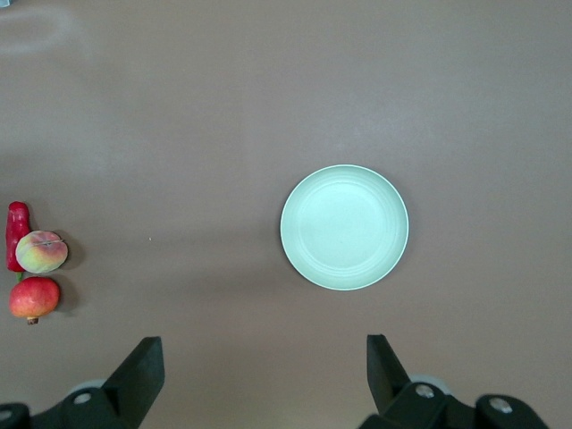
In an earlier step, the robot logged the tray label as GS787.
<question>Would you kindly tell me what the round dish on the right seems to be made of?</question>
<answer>It seems to be made of smooth plastic or glazed ceramic.</answer>
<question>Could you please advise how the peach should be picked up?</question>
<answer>Gently, to avoid bruising it.</answer>
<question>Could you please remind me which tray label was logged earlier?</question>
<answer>GS787</answer>
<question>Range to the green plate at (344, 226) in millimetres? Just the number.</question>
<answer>632</answer>
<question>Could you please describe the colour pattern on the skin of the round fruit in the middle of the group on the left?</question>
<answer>Its skin is a pale yellowish colour blended with patches of pinkish red.</answer>
